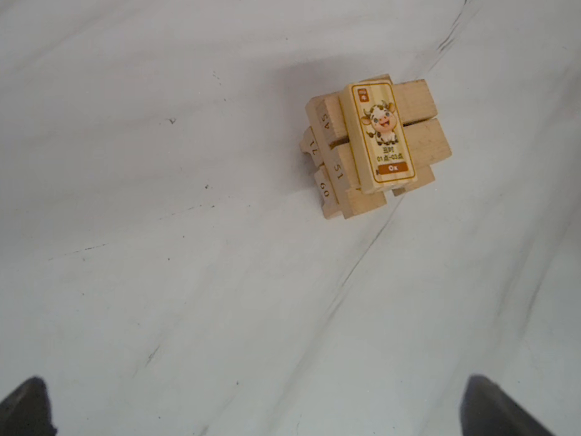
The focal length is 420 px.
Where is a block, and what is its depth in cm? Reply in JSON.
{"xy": [366, 99], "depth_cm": 24.6}
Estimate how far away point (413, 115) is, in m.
0.27
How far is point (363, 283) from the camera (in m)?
0.30
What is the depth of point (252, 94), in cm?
33.0
